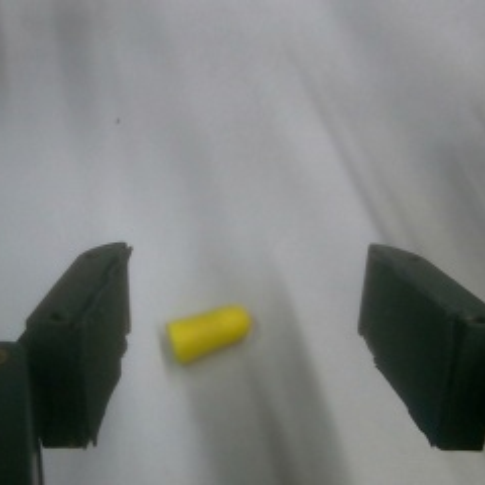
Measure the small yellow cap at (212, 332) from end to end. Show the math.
Physical span ≈ 2.5 cm
Opposite edges: (171, 344), (251, 322)
Span in the image = √((251 − 171)² + (344 − 322)²) = 83 px
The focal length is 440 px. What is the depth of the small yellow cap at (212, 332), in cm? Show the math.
Depth = focal length × physical span / span in the image = 440 × 2.5 / 83 = 13.3 cm
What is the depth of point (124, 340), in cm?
8.9
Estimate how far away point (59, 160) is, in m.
0.17
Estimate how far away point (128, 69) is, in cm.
18.6
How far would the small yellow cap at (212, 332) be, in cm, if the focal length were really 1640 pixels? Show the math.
Depth = focal length × physical span / span in the image = 1640 × 2.5 / 83 = 49.4 cm
